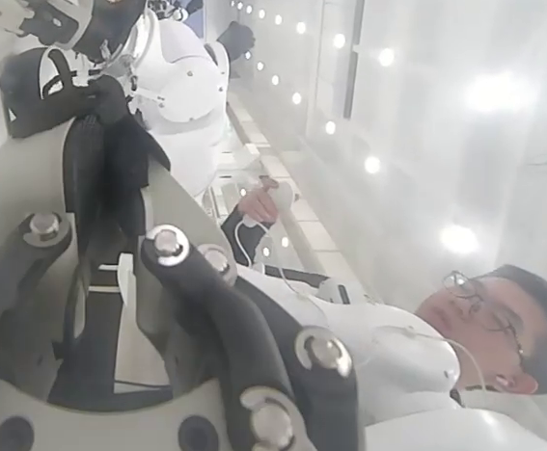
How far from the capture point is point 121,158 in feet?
0.389

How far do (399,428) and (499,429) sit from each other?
80 millimetres

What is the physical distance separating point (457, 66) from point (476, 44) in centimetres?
25.9

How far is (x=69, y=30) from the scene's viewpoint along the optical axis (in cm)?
31.1

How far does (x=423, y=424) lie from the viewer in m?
0.491

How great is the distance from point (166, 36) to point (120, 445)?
41.9 cm

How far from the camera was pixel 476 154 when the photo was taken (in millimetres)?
5221

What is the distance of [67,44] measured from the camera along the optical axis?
319 mm

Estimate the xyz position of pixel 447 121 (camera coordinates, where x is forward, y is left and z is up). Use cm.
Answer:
(537.9, -169.8, 118.1)

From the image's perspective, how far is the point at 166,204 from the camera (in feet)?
0.358

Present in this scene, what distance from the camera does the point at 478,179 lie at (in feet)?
17.195

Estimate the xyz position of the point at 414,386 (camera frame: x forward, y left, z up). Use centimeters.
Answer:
(57.7, -12.5, -15.7)

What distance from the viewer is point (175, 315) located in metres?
0.089

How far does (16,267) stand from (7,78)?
269.5 cm

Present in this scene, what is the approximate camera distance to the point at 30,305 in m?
0.080

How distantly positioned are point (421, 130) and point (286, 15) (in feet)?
9.566

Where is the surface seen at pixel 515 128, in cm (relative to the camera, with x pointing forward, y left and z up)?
(487.9, -205.4, 98.3)
